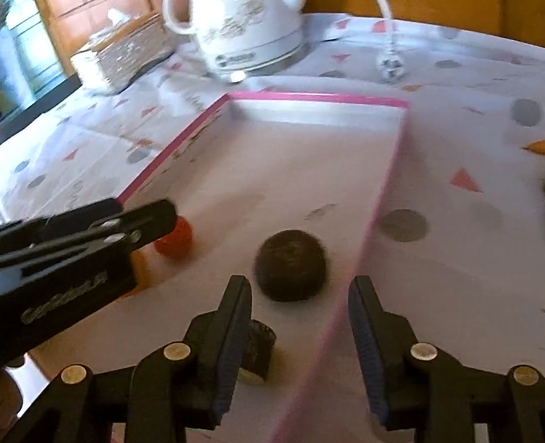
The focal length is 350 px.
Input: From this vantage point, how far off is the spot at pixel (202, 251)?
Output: The camera is 23.3 cm from the spot at pixel (202, 251).
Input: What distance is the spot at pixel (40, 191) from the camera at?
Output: The spot at pixel (40, 191) sits about 36.7 cm away.
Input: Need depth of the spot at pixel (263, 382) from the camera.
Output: Estimated at 16.0 cm.
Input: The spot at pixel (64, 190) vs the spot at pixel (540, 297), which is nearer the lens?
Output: The spot at pixel (540, 297) is nearer the lens.
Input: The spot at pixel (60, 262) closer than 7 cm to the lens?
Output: no
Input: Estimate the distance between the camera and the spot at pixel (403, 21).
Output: Looks like 37.7 cm.
